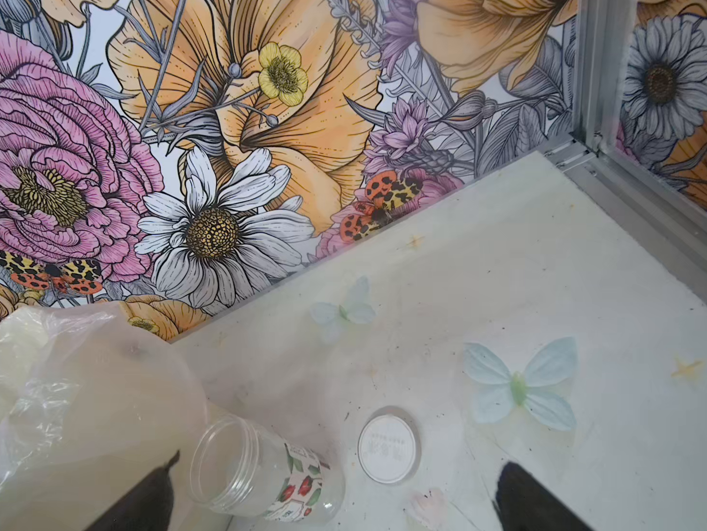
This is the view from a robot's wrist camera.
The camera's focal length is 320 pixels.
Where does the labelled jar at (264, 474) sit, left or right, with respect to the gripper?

Left, as far as I can tell.

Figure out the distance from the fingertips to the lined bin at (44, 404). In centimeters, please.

I estimate 22.7 cm.

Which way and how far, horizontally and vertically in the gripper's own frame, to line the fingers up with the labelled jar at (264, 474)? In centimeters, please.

Move 5.3 cm to the left and 13.7 cm down.

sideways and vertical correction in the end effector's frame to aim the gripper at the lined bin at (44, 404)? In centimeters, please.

The sideways and vertical offset from the gripper's axis to the lined bin at (44, 404) is 19.3 cm to the left and 6.8 cm down.

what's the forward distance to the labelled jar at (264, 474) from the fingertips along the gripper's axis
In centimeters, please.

It's 10.2 cm.

